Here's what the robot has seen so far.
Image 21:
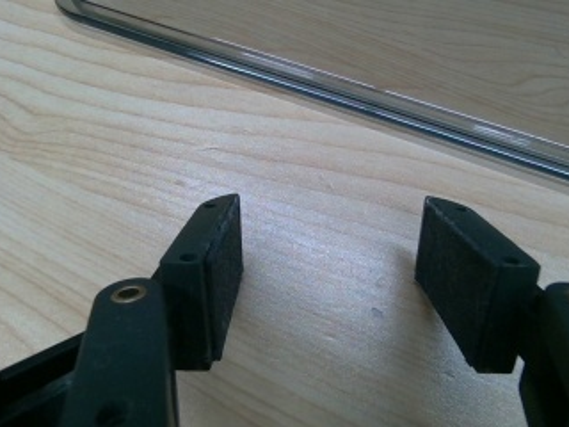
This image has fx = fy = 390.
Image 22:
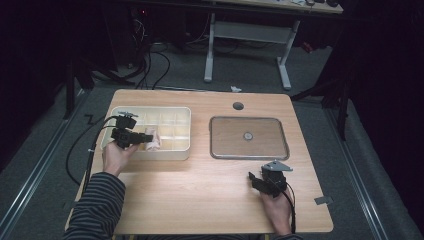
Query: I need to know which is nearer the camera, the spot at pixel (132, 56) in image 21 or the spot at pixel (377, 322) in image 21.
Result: spot at pixel (377, 322) in image 21
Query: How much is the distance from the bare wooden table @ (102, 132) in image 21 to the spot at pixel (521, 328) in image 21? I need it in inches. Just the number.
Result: 5.3
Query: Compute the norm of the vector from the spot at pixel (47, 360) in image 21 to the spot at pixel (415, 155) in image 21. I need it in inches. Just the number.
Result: 4.4
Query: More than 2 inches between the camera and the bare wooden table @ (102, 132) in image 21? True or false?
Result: True
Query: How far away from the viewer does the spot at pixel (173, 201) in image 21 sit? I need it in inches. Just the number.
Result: 4.7
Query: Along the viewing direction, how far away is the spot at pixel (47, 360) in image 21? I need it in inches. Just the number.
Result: 2.5
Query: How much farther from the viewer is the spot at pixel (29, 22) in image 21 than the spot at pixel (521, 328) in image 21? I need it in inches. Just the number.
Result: 4.0
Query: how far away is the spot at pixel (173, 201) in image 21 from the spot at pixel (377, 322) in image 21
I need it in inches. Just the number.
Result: 2.7
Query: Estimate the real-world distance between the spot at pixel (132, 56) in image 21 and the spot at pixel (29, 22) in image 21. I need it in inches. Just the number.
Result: 2.1
